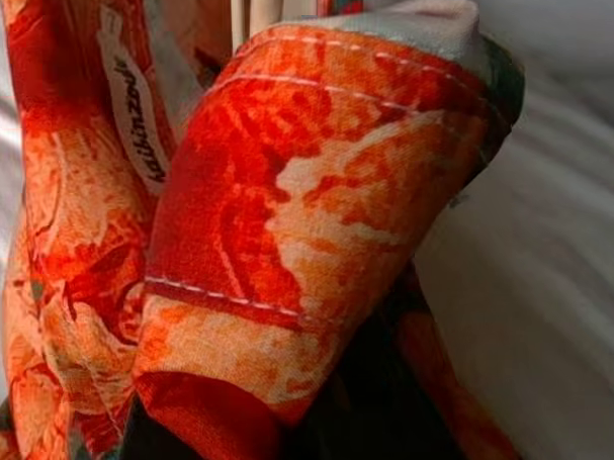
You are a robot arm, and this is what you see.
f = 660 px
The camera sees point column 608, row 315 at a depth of 45 centimeters.
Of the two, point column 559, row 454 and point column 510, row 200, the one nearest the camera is point column 559, row 454.
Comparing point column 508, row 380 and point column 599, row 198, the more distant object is point column 599, row 198.
